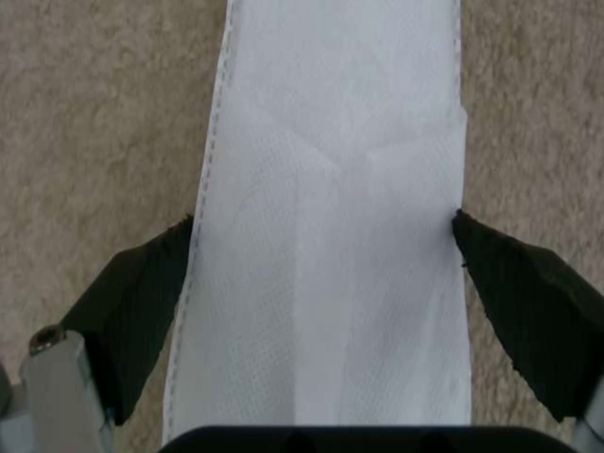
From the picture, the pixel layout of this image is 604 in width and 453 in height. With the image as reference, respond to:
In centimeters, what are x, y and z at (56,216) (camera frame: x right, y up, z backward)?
(-9.8, 0.4, -12.0)

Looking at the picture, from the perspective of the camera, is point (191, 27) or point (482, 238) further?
point (191, 27)

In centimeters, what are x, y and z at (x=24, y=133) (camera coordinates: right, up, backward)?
(-11.0, 2.9, -12.0)

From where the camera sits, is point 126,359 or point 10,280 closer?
point 126,359

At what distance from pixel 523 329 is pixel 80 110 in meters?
0.168

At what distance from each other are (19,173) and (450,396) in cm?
18.4

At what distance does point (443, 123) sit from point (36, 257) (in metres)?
0.168

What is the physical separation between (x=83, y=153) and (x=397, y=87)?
0.129m

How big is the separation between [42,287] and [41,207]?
23mm

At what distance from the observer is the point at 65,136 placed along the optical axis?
121 mm

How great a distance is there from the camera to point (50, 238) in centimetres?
11.9

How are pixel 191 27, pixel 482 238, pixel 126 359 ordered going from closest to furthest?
pixel 126 359
pixel 482 238
pixel 191 27

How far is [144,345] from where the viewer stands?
0.283ft

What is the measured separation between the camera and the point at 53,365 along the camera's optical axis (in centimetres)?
6.1

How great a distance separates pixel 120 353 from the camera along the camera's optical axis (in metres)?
0.075

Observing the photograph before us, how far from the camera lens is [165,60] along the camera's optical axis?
12.5cm

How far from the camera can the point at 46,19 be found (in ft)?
0.402

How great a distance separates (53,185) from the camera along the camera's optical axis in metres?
0.121

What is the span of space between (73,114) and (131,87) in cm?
2.4

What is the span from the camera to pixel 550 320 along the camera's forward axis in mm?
80

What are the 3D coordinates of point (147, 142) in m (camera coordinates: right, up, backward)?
(-0.063, 0.026, -0.124)

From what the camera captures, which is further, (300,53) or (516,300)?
(300,53)

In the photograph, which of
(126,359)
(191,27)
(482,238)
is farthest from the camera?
(191,27)
